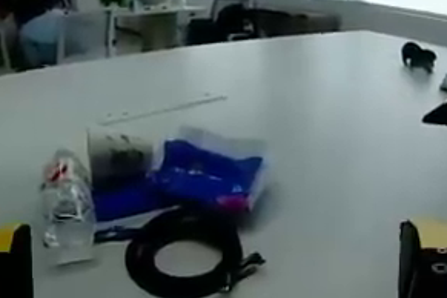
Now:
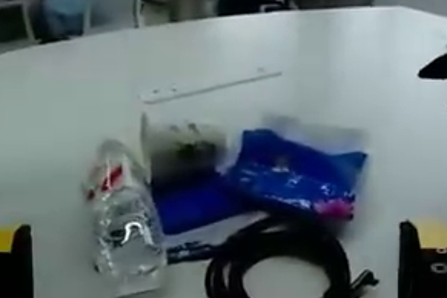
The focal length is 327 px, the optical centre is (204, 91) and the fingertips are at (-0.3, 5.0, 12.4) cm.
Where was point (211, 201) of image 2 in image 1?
[140, 198]
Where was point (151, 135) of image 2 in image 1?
[92, 144]
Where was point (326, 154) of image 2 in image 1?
[232, 159]
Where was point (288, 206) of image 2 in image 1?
[196, 200]
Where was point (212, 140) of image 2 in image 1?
[141, 148]
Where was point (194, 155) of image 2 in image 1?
[127, 161]
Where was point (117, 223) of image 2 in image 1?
[61, 208]
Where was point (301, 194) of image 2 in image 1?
[208, 191]
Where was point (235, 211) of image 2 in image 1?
[158, 205]
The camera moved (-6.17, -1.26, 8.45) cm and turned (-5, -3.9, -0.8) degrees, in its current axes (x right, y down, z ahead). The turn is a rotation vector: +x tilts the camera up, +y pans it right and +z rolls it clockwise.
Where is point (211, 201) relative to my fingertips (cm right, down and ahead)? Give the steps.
In image 1: (140, 198)
Lens distortion: too large to triangulate
Depth by eye ≈ 30.5 cm
Right of the camera ≈ 0.6 cm
Down from the camera ≈ 10.8 cm
From the fingertips = (right, down, depth) - fingertips = (0.6, 10.8, 30.5) - (-0.3, 5.0, 12.4) = (0.9, 5.8, 18.1) cm
Between the fingers? no
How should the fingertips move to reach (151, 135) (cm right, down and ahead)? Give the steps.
In image 1: (92, 144)
Lens distortion: too large to triangulate
Depth by eye ≈ 30.6 cm
Right of the camera ≈ -5.1 cm
Down from the camera ≈ 4.2 cm
From the fingertips = (right, down, depth) - fingertips = (-5.1, 4.2, 30.6) - (-0.3, 5.0, 12.4) = (-4.8, -0.8, 18.2) cm
Between the fingers? no
